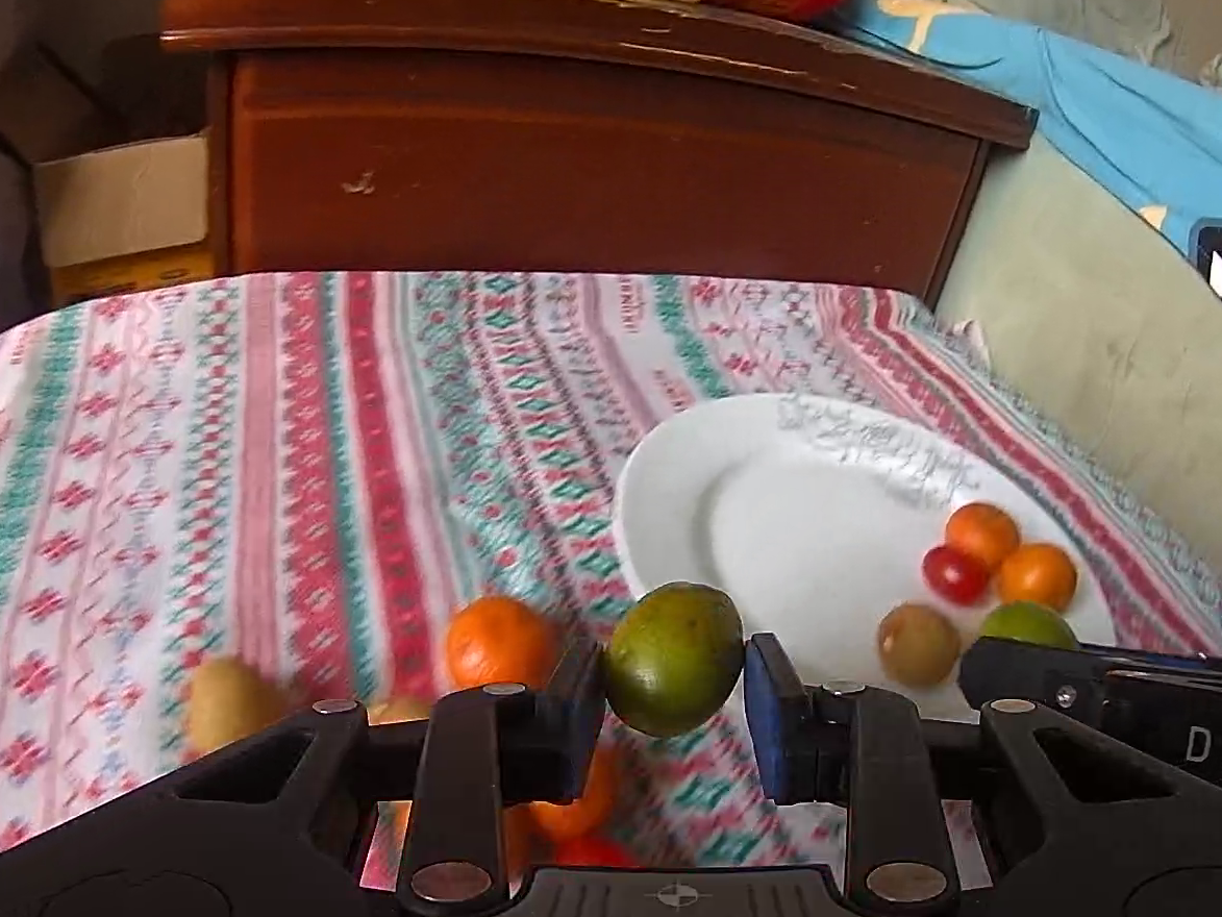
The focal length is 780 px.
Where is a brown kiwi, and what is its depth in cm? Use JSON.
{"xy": [235, 692], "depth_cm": 17.0}
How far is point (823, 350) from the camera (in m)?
0.429
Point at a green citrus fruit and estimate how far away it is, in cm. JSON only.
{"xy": [673, 659], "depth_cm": 14.4}
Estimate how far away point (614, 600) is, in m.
0.254
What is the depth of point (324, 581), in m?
0.229
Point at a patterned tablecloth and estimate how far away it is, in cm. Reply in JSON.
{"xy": [262, 459], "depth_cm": 26.7}
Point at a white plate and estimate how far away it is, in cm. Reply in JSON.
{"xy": [679, 500], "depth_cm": 28.8}
